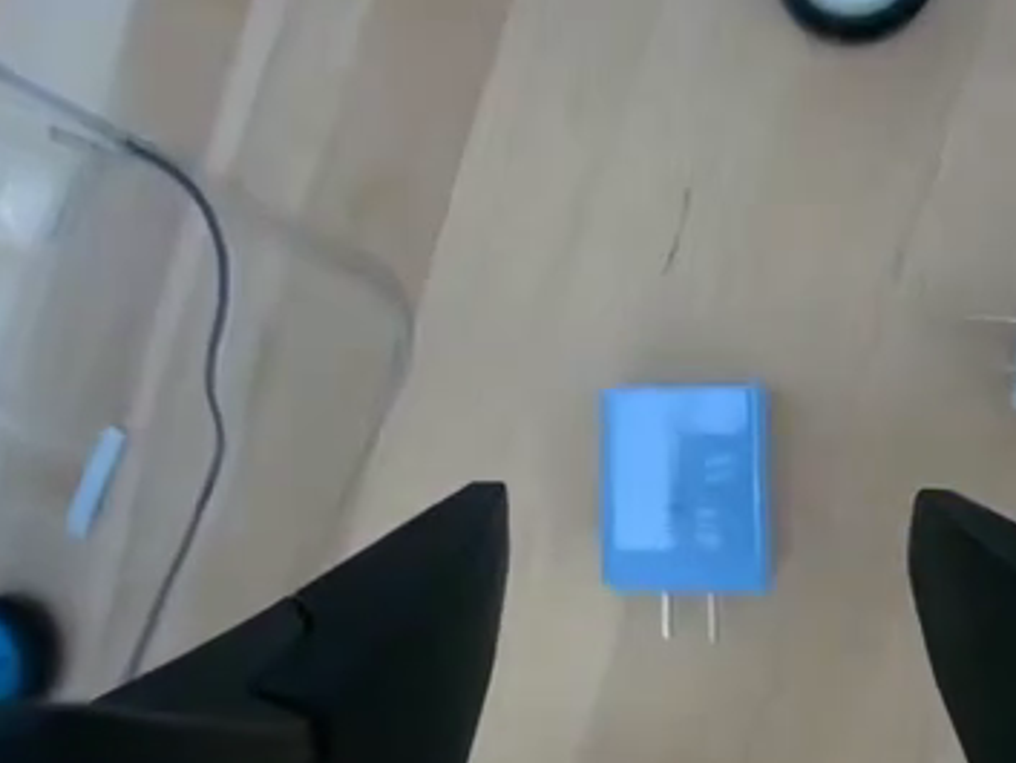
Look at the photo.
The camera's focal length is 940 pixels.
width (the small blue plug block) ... 4.5 cm
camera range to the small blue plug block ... 24.8 cm
